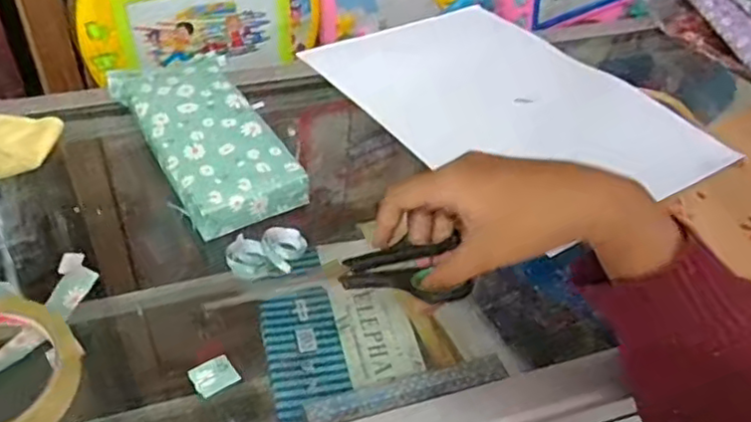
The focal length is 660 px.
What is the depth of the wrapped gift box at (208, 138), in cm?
50.1
